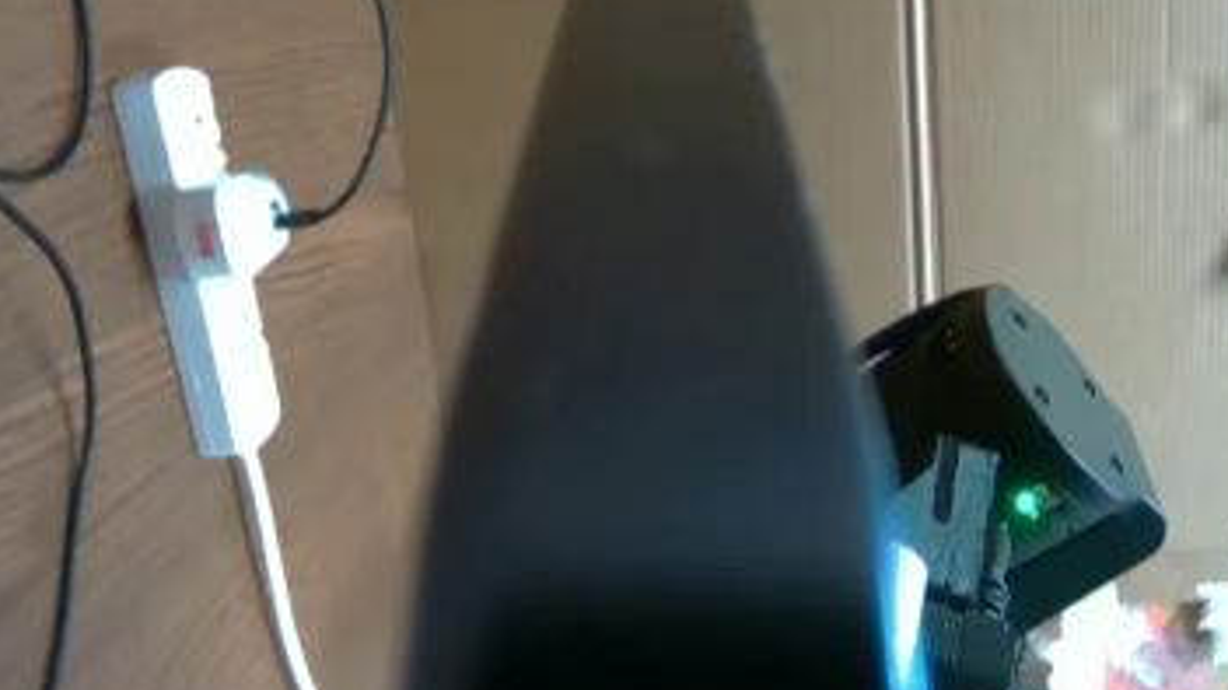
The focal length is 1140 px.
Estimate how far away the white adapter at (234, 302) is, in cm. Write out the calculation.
Real size ≈ 20.4 cm
Endpoints: (179, 69), (266, 437)
Size in the image = √((266 - 179)² + (437 - 69)²) = 378 px
Depth = focal length · real size / size in the image = 1140 · 20.4 / 378 = 61.5 cm
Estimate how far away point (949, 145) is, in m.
0.939
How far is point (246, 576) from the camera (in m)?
0.654
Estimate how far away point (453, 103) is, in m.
0.969
